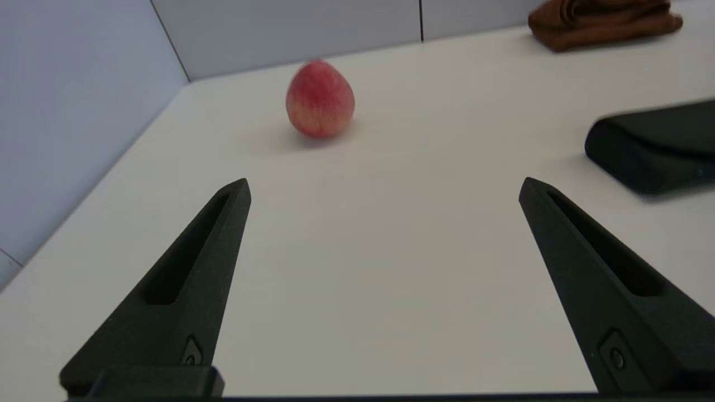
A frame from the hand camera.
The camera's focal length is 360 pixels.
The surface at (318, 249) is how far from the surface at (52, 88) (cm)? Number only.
34.6
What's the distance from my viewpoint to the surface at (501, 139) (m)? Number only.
0.349
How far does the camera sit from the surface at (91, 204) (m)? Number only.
0.385
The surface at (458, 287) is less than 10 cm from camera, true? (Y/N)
N
